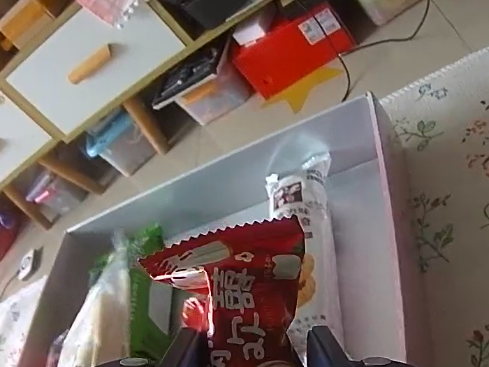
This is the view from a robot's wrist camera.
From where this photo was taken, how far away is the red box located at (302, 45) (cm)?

It's about 97.1 cm away.

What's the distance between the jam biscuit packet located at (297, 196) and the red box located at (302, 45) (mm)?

roughly 774 mm

